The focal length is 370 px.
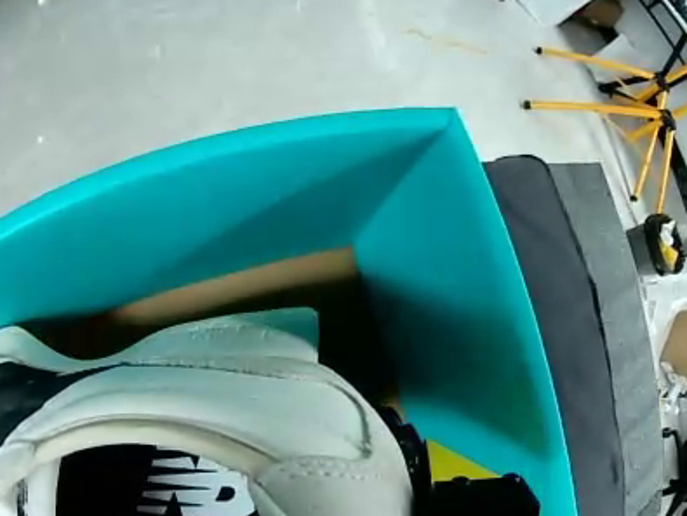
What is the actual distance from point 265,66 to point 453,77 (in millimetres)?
723

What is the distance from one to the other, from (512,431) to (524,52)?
76.85 inches

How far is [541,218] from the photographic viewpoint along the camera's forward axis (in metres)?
0.28

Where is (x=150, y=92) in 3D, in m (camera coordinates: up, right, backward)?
(0.579, -0.675, -1.041)

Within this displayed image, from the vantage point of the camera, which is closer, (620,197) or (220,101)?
(220,101)

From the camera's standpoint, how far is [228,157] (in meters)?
0.09

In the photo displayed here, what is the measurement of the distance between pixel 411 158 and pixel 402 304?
0.08 meters

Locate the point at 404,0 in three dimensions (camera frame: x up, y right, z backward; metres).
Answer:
(1.213, 0.221, -1.382)

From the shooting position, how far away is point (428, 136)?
0.11 meters

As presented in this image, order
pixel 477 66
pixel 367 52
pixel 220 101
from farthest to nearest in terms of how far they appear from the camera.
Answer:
pixel 477 66 > pixel 367 52 > pixel 220 101

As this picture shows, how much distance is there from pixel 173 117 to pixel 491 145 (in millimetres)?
1123

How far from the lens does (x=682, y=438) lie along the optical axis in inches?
47.93

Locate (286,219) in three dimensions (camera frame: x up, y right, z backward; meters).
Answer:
(0.016, -0.024, -0.154)

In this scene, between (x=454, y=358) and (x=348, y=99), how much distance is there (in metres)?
1.19

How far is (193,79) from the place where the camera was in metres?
1.08

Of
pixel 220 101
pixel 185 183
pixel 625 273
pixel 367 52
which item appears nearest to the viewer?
pixel 185 183

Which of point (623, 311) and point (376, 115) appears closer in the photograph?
point (376, 115)

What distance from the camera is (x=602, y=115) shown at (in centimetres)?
153.1

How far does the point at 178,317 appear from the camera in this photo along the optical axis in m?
0.20

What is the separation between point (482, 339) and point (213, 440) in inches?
3.58

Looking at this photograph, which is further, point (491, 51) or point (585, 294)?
point (491, 51)

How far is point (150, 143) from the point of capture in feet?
3.29

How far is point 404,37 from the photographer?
1.31 m
